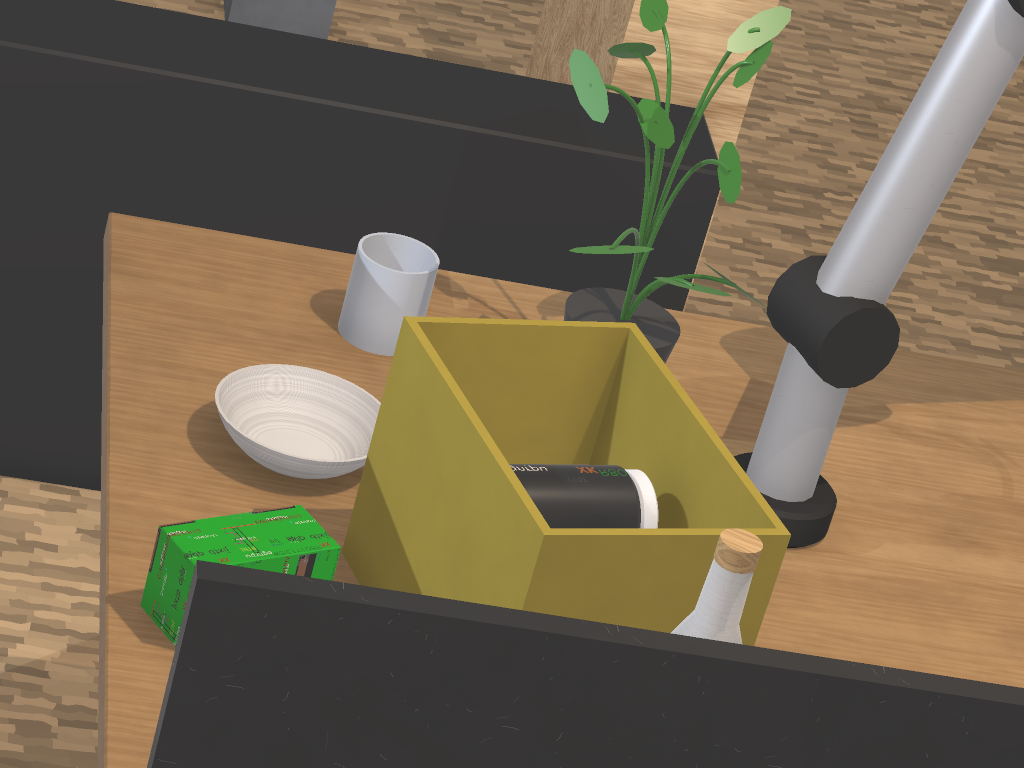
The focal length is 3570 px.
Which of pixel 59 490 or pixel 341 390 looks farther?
pixel 59 490

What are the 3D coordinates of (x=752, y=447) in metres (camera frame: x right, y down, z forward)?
(0.214, 0.056, 3.172)

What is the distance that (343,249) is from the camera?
4.15 meters

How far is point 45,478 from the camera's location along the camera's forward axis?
4265mm

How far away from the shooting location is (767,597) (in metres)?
2.63

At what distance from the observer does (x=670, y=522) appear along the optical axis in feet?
9.04

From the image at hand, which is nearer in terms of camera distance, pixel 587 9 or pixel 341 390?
pixel 341 390

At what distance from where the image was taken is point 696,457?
2720 millimetres

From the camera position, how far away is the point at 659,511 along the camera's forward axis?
2.77 meters

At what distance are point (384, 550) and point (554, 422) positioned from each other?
0.18 metres

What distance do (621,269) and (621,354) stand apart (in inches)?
53.65

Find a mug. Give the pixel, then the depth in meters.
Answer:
[386, 290], 3.121 meters

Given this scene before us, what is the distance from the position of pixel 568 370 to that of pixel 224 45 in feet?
4.57

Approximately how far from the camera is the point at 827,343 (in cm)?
292.9

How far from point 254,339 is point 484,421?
36.6cm

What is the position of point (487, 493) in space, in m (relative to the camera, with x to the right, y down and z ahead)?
(-0.018, 0.080, 2.605)

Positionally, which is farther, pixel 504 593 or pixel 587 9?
pixel 587 9

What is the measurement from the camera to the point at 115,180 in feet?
13.37
